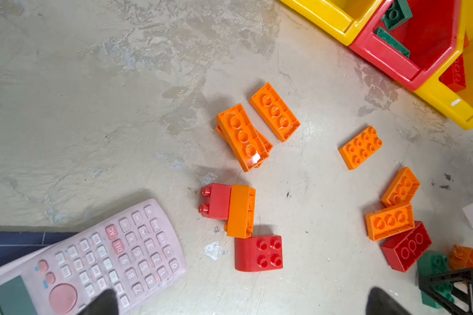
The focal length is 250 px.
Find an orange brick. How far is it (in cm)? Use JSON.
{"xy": [267, 102], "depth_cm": 30.6}
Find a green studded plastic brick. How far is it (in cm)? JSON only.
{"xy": [387, 38], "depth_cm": 37.4}
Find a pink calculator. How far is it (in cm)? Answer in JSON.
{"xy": [11, 308], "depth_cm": 18.5}
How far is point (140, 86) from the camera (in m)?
0.268
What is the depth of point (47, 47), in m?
0.245
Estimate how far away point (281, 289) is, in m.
0.283
